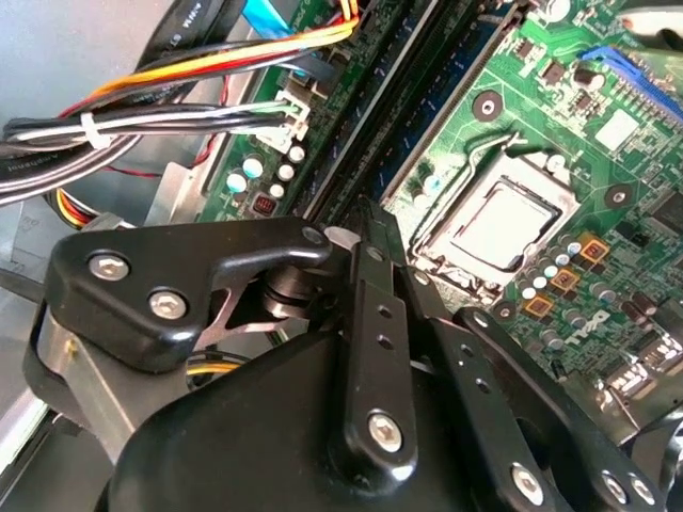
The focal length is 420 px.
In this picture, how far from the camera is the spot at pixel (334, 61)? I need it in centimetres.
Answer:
14.9
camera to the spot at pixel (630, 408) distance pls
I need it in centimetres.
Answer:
23.0
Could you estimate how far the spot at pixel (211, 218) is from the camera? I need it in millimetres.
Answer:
189
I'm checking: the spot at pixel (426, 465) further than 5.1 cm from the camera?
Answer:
yes
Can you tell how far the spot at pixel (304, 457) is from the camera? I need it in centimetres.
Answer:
6.3
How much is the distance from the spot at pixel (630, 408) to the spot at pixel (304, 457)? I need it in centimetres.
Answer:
24.1
